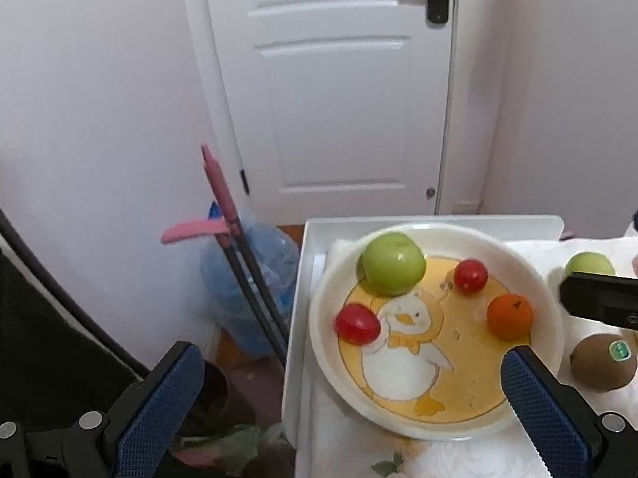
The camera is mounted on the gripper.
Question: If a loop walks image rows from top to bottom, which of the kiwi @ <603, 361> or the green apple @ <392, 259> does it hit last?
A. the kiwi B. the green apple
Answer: A

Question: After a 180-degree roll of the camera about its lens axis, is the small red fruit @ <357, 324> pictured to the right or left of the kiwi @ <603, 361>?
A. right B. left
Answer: A

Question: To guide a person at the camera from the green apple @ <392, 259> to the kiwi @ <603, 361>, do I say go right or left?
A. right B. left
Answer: A

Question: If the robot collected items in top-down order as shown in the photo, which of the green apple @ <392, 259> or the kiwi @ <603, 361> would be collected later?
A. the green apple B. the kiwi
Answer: B

